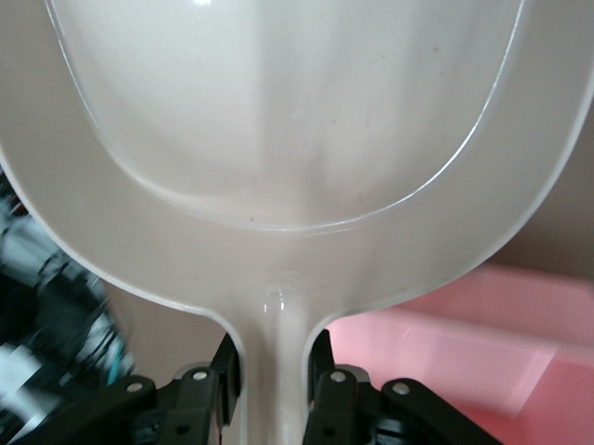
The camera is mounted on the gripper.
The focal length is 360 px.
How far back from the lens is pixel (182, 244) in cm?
16.2
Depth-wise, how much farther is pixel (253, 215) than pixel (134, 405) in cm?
7.5
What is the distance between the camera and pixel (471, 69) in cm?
15.3
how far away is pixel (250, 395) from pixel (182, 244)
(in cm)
7.1
